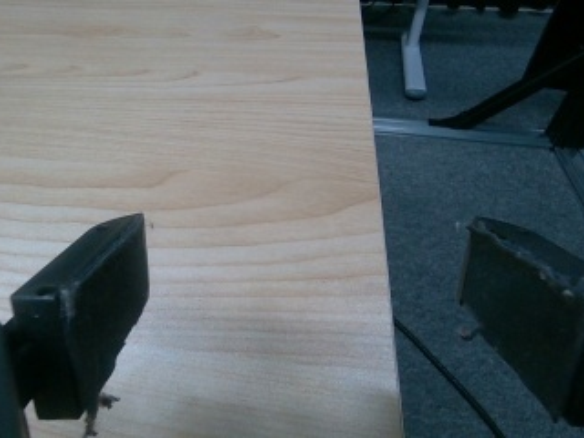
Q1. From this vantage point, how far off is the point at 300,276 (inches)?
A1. 5.9 in.

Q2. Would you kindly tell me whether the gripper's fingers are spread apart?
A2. Yes, they are apart.

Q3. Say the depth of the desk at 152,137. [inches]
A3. 8.1 in.

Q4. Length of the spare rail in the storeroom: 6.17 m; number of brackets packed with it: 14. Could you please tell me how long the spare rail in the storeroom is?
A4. The spare rail is 6.17 m long.

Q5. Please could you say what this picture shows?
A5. It shows the edge of a bare wooden-looking table above a grey carpet, seen between two worn, dark gripper fingers.

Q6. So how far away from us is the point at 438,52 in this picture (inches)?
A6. 63.8 in.

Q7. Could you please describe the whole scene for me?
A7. A light wood-grain tabletop fills much of the left and centre of the view, with two dark gripper fingers reaching in from either side. To the right of the table's edge is a grey carpeted floor with a black cable, a metallic strip and a pale leg-like support. The tabletop itself has nothing resting on it that can be seen.

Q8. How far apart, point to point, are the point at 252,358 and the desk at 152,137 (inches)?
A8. 5.2 in.

